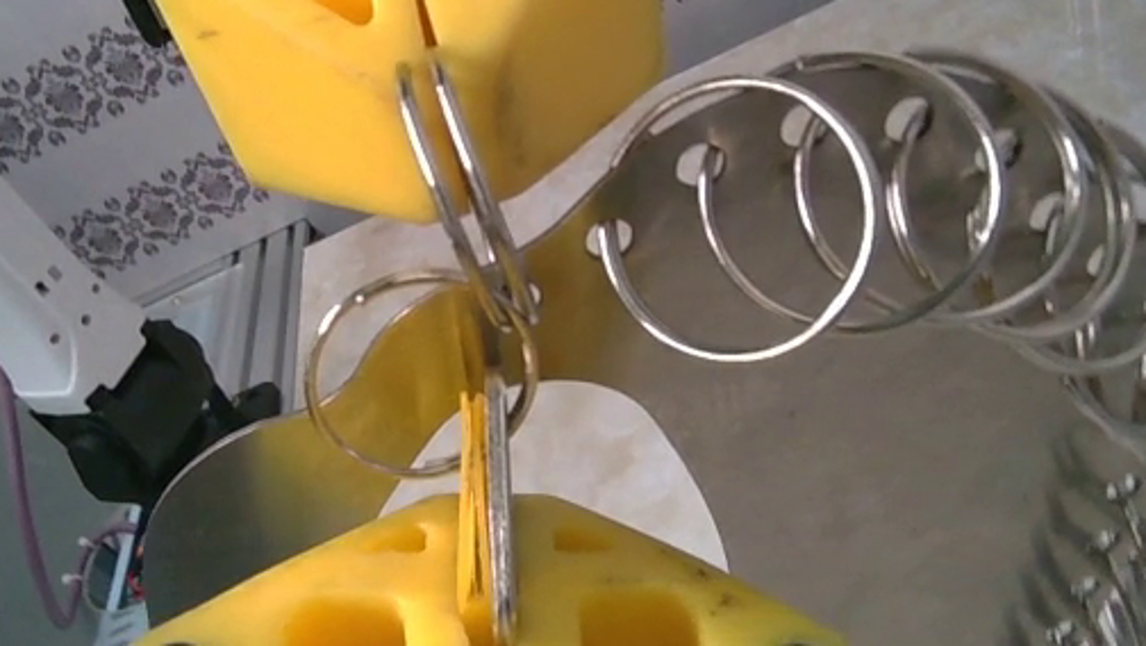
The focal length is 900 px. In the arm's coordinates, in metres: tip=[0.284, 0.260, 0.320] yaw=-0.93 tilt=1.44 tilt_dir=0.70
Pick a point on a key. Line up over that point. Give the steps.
Key: pixel (496, 451)
Spot straight below the gripper: below the image
Error right in the image ≈ 0.007 m
Error up in the image ≈ -0.003 m
Image right, in the arm's axes = (cos(yaw), sin(yaw)) = (cos(-0.93), sin(-0.93)) = (0.598, -0.802)
Image up, in the arm's axes = (-sin(yaw), cos(yaw)) = (0.802, 0.598)
Move = error right × image right + error up × image up = 0.007 × (0.598, -0.802) + (-0.003) × (0.802, 0.598) = (0.002, -0.007) m
Target = tip + move = (0.284, 0.260) + (0.002, -0.007) = (0.286, 0.253) m
Distance to move = √(0.002² + (-0.007)²) = 0.007 m
Lined up before moving (within 0.02 m)? 0.007 < 0.02, so yes
